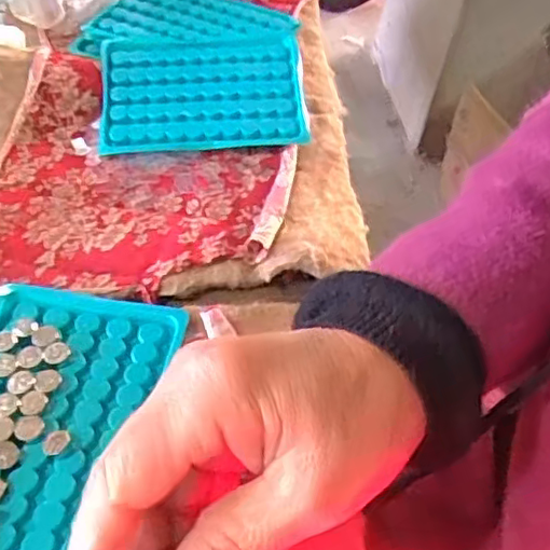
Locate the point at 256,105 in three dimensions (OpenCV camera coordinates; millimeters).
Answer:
(-12, -108, 419)

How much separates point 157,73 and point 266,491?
0.31m

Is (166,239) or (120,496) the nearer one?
(120,496)

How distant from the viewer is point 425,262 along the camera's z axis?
25.6cm

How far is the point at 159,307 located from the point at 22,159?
0.478 feet

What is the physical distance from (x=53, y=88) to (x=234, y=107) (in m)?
0.12

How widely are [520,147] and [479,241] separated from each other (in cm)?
8.4

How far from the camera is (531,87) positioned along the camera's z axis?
1.34 m

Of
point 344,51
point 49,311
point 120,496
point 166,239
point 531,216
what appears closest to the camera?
point 120,496

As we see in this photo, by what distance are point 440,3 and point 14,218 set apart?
130.6cm

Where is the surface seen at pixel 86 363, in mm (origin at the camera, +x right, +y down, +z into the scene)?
(-87, 41, 304)

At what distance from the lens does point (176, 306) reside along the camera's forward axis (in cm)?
33.4

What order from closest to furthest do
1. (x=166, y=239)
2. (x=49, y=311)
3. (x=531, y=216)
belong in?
1. (x=531, y=216)
2. (x=49, y=311)
3. (x=166, y=239)

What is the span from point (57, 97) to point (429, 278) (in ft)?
0.94

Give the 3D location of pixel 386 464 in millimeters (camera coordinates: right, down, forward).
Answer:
(36, 61, 213)

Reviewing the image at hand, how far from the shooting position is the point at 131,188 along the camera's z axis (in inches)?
15.28

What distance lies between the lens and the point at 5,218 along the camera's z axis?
35.9 centimetres

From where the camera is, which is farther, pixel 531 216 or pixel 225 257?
pixel 225 257

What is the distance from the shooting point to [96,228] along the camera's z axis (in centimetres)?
36.5

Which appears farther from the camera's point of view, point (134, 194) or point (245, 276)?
point (134, 194)

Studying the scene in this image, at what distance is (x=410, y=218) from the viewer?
1.42 metres

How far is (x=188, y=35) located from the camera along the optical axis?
0.46m

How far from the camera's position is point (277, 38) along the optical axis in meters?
0.45
